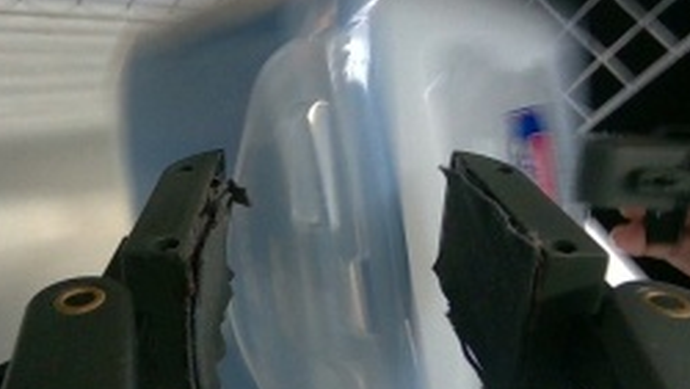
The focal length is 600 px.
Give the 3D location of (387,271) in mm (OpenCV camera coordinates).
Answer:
(7, 14, 111)

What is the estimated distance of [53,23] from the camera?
21.7cm

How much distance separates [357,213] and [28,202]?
0.348ft

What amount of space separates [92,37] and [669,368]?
0.23 m

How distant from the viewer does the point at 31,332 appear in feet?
0.20

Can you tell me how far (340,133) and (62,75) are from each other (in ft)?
0.46

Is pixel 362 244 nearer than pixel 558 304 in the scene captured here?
No

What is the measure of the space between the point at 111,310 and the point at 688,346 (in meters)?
0.06

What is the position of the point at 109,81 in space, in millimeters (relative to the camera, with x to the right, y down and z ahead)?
(-89, -43, 216)

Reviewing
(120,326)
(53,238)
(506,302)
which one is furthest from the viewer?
(53,238)

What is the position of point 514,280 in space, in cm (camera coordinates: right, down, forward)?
(2.2, 1.1, 8.2)

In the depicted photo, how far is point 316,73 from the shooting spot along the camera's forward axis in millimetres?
108

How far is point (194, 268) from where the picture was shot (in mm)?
77

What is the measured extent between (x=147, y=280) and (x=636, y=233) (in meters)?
0.27

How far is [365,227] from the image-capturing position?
0.11 metres

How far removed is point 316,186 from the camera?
0.11 meters

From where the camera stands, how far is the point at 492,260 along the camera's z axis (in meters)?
0.09

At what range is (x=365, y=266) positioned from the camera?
4.34 inches

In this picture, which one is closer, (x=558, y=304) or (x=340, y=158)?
(x=558, y=304)

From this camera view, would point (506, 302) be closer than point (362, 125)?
Yes

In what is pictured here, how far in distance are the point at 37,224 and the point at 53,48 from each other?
0.08 m

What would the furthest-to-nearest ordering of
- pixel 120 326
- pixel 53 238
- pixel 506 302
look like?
1. pixel 53 238
2. pixel 506 302
3. pixel 120 326

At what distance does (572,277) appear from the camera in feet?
0.25
